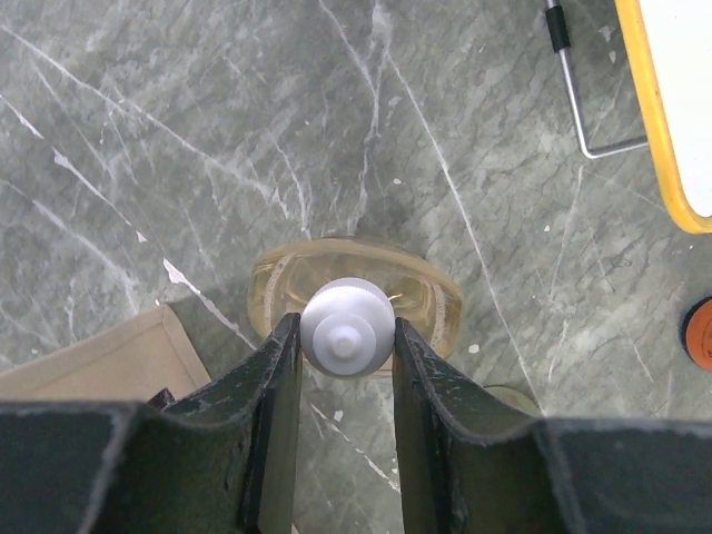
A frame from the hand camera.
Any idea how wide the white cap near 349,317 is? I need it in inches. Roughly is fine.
approximately 1 in
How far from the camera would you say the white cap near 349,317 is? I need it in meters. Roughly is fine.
approximately 0.12 m
